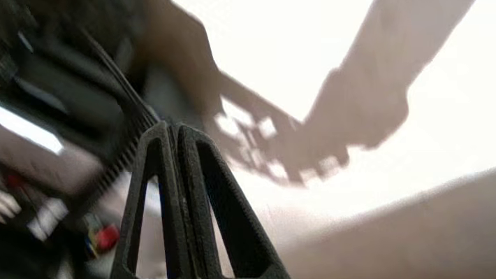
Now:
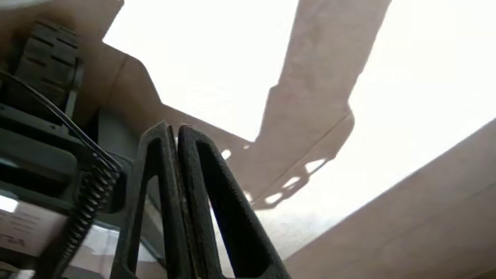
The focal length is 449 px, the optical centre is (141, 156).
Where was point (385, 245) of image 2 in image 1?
[413, 243]
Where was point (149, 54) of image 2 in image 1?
[210, 12]
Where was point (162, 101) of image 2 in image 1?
[214, 60]
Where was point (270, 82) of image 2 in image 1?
[332, 64]
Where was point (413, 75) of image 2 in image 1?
[483, 78]
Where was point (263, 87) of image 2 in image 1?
[324, 68]
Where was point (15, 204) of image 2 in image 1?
[56, 140]
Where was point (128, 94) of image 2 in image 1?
[183, 48]
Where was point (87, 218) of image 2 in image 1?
[120, 166]
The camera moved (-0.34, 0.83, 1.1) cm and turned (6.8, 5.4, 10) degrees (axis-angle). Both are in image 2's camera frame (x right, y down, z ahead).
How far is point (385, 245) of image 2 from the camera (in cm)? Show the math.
Same point in image 1: (413, 243)
Lens distortion: small
With the camera's turn undone = (413, 243) rotated by (-6.8, -5.4, -10) degrees = (379, 249)
Parallax in x = 379 − 385 = -6 px, too small to triangulate
Estimated depth ≈ 84.9 cm
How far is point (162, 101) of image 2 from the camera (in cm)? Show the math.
Same point in image 1: (214, 60)
Lens distortion: small
With the camera's turn undone = (214, 60) rotated by (-6.8, -5.4, -10) degrees = (158, 108)
Parallax in y = 108 − 101 = 7 px, too small to triangulate
Estimated depth ≈ 59.8 cm
